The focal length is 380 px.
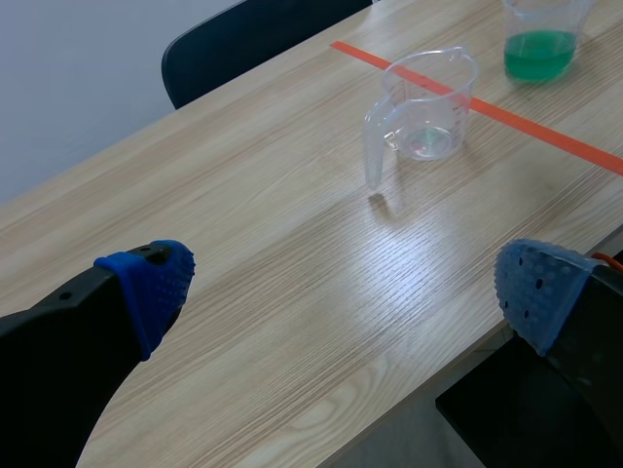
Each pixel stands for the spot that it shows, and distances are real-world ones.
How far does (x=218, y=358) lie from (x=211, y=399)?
0.114 feet

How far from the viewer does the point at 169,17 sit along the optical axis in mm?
915

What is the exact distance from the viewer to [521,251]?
97 millimetres

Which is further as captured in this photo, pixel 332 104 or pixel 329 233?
pixel 332 104

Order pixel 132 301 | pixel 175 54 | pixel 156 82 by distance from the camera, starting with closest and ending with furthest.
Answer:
pixel 132 301 < pixel 175 54 < pixel 156 82

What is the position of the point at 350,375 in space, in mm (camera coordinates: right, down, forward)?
(28, 102, 291)

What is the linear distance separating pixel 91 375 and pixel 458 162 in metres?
0.40

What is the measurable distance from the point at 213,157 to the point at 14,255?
291mm

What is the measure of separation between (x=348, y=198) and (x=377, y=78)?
0.24 m

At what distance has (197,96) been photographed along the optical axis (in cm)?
66.7

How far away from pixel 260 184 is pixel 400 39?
357 mm

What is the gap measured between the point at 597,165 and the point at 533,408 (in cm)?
28.7

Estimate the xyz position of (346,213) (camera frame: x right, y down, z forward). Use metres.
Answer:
(0.033, -0.030, 0.400)

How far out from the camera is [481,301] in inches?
11.91

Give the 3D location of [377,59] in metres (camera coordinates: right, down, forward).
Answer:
(0.097, -0.281, 0.587)

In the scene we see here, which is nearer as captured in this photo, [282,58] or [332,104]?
[332,104]

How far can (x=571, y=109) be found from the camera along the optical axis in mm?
414

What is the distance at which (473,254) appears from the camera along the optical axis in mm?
331

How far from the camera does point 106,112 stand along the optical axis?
2.802 ft

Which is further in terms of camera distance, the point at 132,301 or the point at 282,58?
the point at 282,58

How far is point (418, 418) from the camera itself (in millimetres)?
831

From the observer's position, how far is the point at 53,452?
0.07 m

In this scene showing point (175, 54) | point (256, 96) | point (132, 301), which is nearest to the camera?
point (132, 301)
